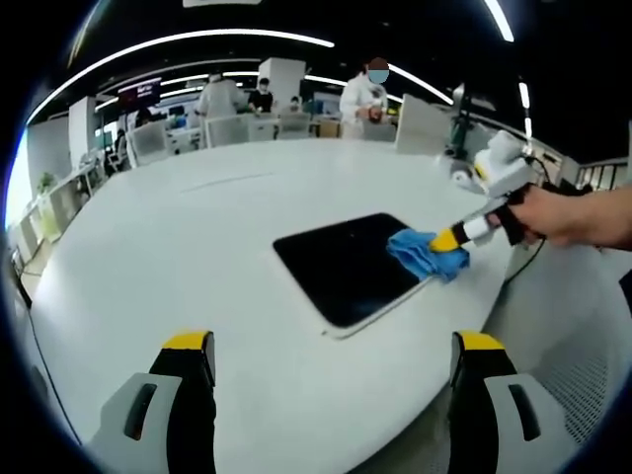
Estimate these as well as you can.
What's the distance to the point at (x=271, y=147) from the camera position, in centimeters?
87.8 centimeters

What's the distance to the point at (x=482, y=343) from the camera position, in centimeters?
7.6 centimeters

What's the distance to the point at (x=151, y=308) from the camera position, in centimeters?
16.6 centimeters

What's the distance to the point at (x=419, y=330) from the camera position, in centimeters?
19.1 centimeters

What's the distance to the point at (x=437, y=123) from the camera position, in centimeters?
113.8 centimeters

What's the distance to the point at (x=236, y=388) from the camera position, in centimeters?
12.6 centimeters

